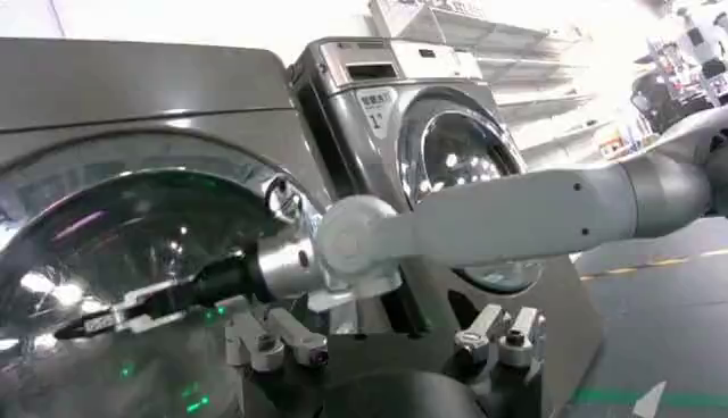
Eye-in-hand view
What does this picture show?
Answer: A white and grey robot arm with a black gripper reaches in front of two dark grey front-loading machines that look like washers or dryers, with shelves in the background.
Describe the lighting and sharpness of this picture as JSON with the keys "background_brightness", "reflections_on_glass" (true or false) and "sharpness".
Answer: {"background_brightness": "very bright, washed out", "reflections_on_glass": true, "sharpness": "somewhat soft"}
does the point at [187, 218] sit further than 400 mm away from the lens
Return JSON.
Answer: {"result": true}
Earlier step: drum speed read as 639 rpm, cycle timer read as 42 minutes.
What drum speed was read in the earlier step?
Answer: 639 rpm
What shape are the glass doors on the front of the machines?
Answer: Round and domed
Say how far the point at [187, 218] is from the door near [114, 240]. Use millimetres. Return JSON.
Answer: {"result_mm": 100}
